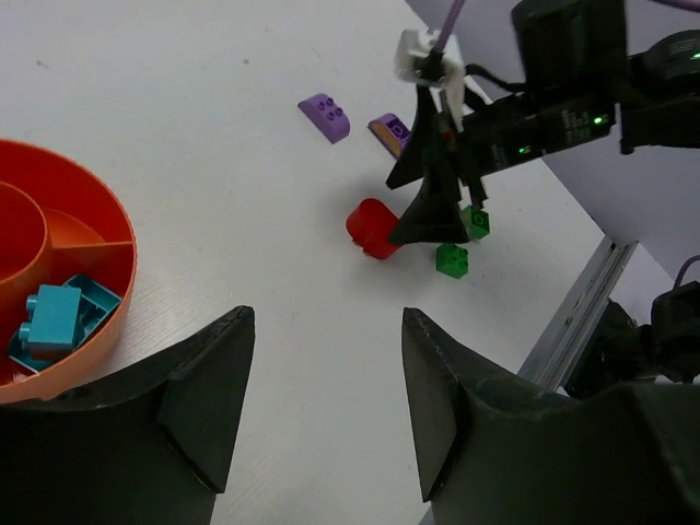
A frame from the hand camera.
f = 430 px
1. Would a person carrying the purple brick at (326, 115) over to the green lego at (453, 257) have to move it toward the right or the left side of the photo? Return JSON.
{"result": "right"}
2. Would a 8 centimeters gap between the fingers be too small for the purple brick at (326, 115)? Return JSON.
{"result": false}
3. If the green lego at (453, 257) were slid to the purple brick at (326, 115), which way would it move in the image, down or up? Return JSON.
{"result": "up"}
